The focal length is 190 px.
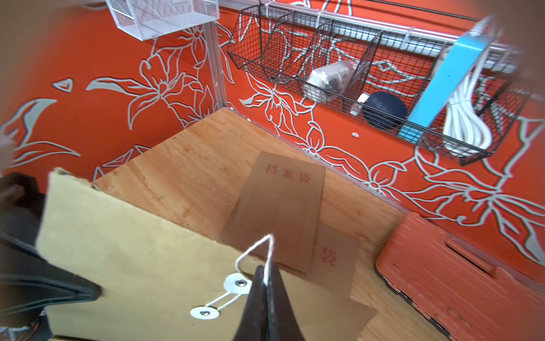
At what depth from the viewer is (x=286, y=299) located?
0.233 ft

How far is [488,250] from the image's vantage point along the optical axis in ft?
1.624

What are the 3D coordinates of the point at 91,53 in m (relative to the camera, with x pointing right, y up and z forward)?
(-0.480, 0.289, 0.522)

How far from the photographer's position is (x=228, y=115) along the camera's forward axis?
865 millimetres

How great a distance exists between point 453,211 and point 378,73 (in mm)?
395

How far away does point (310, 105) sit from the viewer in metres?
0.632

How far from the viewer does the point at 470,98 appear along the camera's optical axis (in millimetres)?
302

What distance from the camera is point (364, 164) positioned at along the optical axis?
610 millimetres

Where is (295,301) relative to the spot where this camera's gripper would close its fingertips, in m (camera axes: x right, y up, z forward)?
(0.021, -0.046, 0.050)

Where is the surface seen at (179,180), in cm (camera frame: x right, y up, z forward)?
(-28.6, -4.3, 62.8)

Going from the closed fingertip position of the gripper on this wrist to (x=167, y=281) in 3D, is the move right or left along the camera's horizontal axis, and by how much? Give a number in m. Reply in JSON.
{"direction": "left", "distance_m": 0.072}

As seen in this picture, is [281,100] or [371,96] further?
[281,100]

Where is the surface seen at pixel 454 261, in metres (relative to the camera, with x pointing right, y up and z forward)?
(0.414, -0.195, 0.420)

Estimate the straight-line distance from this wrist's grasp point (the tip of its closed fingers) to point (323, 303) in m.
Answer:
0.086

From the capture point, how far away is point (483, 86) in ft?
1.144

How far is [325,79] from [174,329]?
43.8cm

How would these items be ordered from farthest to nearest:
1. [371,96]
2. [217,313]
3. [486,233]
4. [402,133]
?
1. [486,233]
2. [371,96]
3. [402,133]
4. [217,313]

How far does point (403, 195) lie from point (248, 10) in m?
0.698

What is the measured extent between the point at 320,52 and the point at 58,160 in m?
0.823

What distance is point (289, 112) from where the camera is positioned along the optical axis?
706 mm

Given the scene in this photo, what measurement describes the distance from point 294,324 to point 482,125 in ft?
1.267

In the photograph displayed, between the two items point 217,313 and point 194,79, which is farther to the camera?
point 194,79

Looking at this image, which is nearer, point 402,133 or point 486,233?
point 402,133

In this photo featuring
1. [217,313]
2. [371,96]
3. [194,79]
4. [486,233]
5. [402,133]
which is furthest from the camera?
[194,79]

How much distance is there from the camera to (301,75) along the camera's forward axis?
590 mm

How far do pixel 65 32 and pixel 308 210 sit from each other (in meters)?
0.759

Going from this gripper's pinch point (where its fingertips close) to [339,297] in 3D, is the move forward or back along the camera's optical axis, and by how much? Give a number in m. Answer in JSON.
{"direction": "forward", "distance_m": 0.053}
